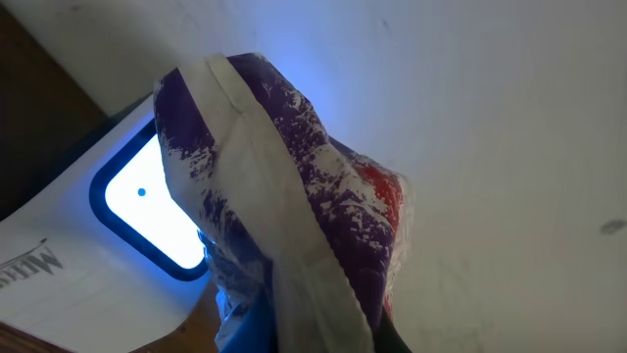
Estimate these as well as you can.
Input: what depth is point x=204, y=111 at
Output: approximately 9.6 centimetres
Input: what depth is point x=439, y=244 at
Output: approximately 30.8 centimetres
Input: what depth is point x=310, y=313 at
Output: approximately 6.6 centimetres
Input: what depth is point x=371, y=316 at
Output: approximately 6.6 centimetres
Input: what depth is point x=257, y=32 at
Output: approximately 20.0 centimetres
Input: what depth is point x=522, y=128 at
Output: approximately 23.5 centimetres
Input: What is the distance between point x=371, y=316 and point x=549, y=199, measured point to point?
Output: approximately 28.4 centimetres
